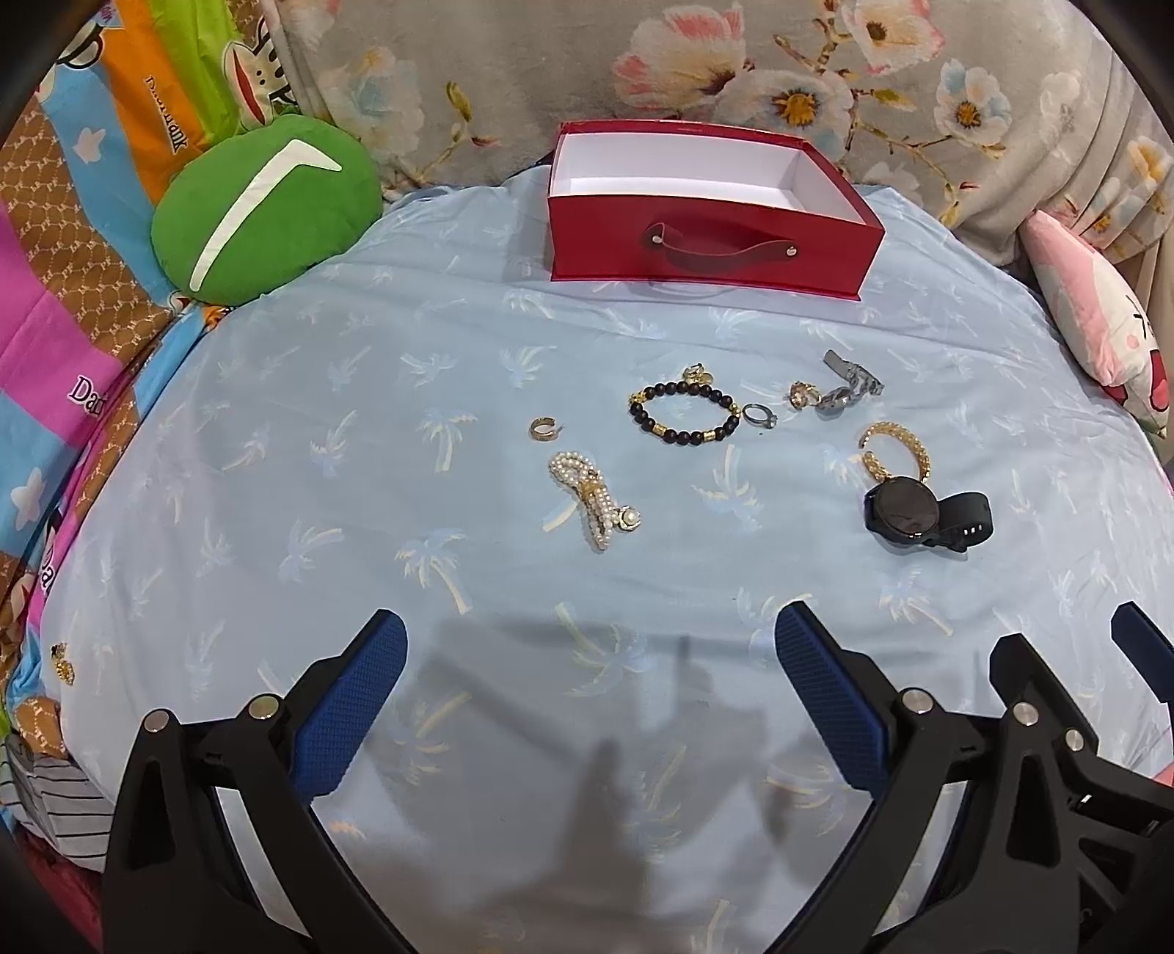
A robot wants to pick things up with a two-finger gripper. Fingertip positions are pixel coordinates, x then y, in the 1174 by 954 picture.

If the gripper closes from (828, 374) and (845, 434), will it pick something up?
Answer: Yes

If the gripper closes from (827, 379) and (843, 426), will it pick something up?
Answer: Yes

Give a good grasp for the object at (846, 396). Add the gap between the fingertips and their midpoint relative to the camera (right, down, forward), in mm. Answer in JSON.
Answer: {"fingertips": [[824, 387], [851, 415]], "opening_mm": 31, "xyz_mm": [183, -55, 292]}

